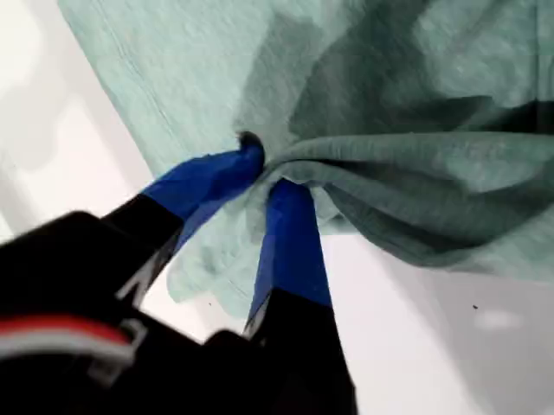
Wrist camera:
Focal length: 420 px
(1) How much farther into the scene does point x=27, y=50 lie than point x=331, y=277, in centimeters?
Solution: 3.5
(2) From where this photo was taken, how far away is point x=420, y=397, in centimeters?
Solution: 21.1
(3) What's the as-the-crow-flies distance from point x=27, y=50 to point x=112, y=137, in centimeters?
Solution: 6.7
